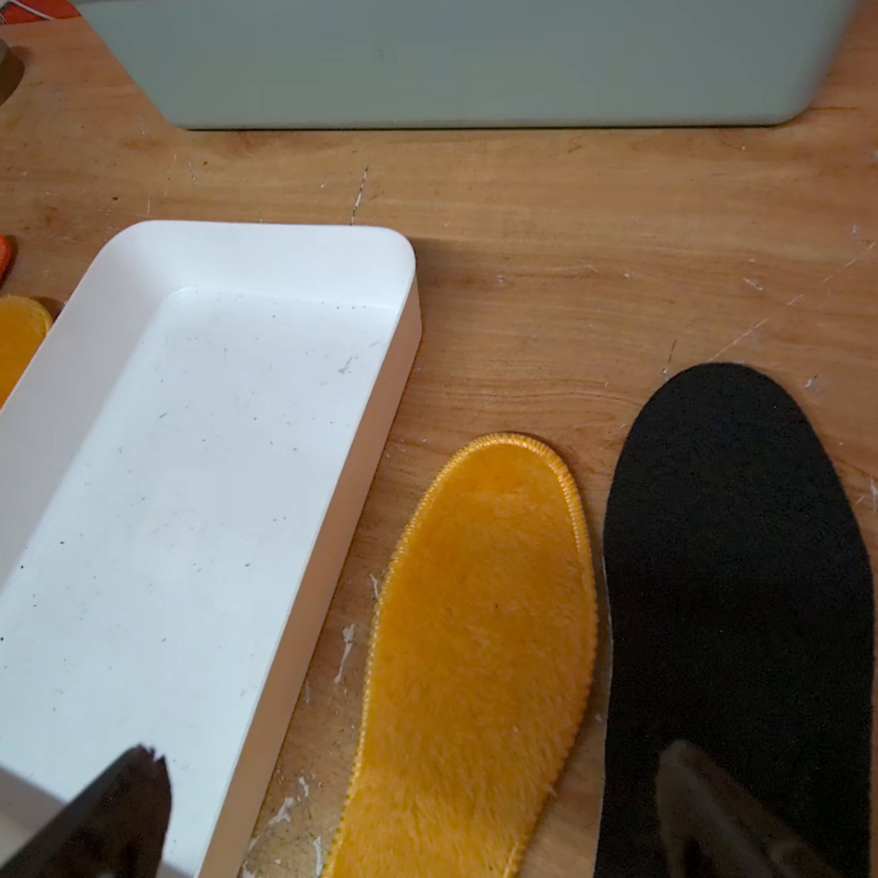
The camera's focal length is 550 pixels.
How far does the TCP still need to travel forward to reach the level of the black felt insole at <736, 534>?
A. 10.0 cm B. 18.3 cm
A. 10.0 cm

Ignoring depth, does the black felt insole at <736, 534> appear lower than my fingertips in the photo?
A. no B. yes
A. no

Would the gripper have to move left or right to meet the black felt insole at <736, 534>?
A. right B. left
A. right

